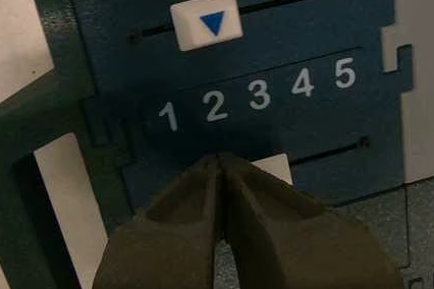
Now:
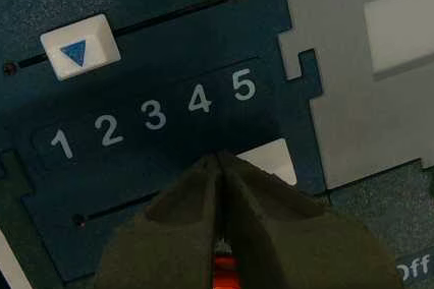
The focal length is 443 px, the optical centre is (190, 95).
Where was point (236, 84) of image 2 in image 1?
[338, 72]
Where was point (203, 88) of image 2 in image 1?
[308, 72]
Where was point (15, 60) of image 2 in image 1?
[140, 28]
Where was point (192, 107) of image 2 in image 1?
[295, 90]
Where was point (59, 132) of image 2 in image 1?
[168, 104]
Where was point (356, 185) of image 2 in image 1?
[431, 181]
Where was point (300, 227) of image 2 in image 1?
on the gripper
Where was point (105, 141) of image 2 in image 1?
[210, 117]
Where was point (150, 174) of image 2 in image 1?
[246, 153]
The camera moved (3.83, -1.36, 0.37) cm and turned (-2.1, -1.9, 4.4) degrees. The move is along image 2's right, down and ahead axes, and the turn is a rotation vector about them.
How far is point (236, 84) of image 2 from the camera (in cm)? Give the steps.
In image 1: (338, 72)
Lens distortion: small
Corrected for the turn = (338, 72) rotated by (2.1, 1.9, -4.4) degrees = (352, 43)
Disparity in x = 352 - 236 = 116 px
Pixels from centre = 352 - 190 = 162 px
Depth = (focal length × move right - pixels from centre × move ahead) / disparity = (443 × 3.83 - 162 × 0.37) / 116 = (1696.69 - 59.94) / 116 = 1636.75 / 116 = 14.1 cm
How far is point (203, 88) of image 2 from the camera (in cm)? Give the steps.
In image 1: (308, 72)
Lens distortion: small
Corrected for the turn = (308, 72) rotated by (2.1, 1.9, -4.4) degrees = (321, 46)
Disparity in x = 321 - 203 = 118 px
Pixels from centre = 321 - 190 = 131 px
Depth = (focal length × move right - pixels from centre × move ahead) / disparity = (443 × 3.83 - 131 × 0.37) / 118 = (1696.69 - 48.47) / 118 = 1648.22 / 118 = 14.0 cm
